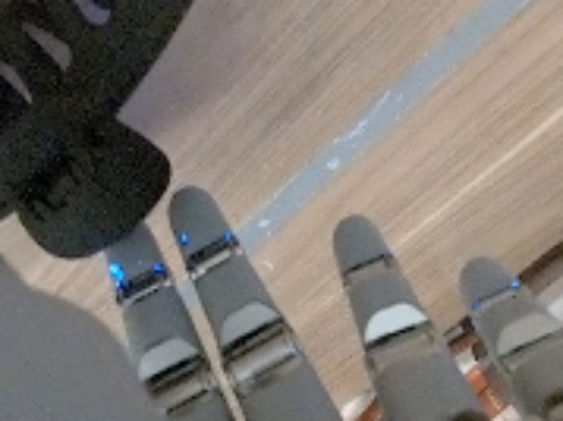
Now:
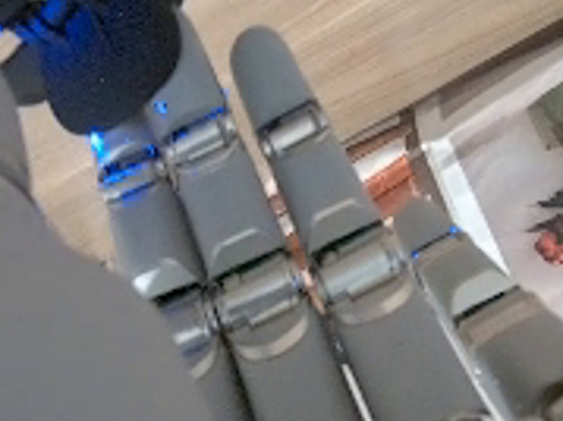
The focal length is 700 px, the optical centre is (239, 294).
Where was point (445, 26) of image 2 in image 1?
[485, 243]
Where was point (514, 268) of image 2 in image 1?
out of view
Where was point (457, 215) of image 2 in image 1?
out of view
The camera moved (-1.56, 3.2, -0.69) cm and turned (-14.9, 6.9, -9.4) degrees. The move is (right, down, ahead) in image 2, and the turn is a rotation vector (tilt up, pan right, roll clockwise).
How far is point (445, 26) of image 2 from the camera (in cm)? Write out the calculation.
Same point in image 1: (485, 243)
Lens distortion: small, but non-square pixels can throw off triangulation
Estimated depth ≈ 41.6 cm
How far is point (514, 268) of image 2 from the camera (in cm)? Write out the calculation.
Same point in image 1: out of view, so can't triangulate
Estimated depth ≈ 45.4 cm
